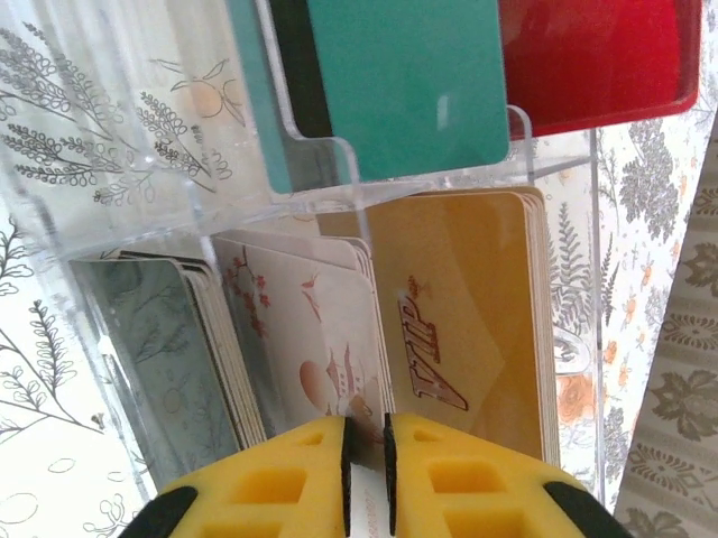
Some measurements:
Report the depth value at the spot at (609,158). 11.8 in.
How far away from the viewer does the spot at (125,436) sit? 5.3 in.
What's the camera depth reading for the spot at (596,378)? 12.9 in.
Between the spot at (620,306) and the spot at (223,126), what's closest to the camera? The spot at (223,126).
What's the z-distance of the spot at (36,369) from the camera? 4.7 in.
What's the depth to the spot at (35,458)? 4.8 in.
